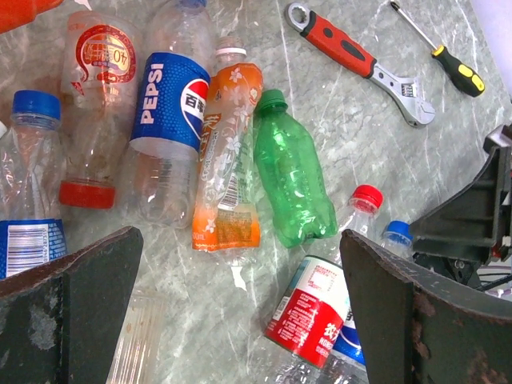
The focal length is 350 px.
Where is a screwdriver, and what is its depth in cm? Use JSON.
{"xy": [465, 78], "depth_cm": 51.9}
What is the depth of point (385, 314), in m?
0.10
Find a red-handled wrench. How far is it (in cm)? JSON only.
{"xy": [326, 36], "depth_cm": 41.4}
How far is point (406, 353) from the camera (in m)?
0.09
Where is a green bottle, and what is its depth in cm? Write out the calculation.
Position in the image: (286, 156)
Endpoints: (267, 90), (310, 238)
Size in the image = sqrt((310 - 267)^2 + (238 - 90)^2) = 154 px
True size: about 15.5 cm
Depth = focal length * true size / size in the image = 350 * 15.5 / 154 = 35.2 cm
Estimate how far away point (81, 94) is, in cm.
26.3
